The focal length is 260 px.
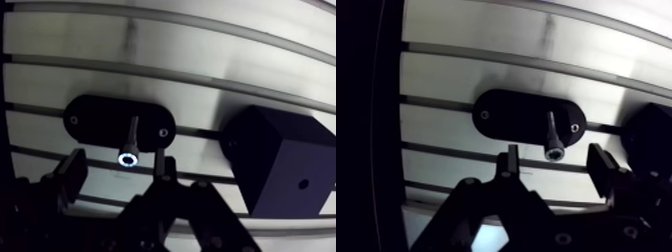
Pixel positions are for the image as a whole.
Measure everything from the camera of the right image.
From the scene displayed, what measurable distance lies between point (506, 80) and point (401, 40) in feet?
0.333

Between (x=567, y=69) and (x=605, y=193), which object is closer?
(x=605, y=193)

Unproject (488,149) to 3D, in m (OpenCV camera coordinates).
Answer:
(-0.015, 0.023, 0.251)

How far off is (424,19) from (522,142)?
0.138 meters

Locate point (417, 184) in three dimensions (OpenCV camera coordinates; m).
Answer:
(-0.098, 0.065, 0.274)

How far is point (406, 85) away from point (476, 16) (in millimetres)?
89

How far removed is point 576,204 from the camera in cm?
28.5

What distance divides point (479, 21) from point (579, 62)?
9.2 centimetres

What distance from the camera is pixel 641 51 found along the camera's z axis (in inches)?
8.14

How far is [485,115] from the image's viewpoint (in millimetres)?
224

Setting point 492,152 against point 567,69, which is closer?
point 567,69

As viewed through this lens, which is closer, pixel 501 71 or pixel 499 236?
pixel 501 71

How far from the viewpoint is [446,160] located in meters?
0.257

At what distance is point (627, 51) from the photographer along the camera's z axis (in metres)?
0.208

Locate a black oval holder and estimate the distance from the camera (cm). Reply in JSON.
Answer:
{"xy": [514, 119], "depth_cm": 22.2}

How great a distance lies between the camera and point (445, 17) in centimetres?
19.7

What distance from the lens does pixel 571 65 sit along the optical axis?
0.724 ft

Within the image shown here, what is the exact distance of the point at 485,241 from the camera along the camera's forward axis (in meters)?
0.292
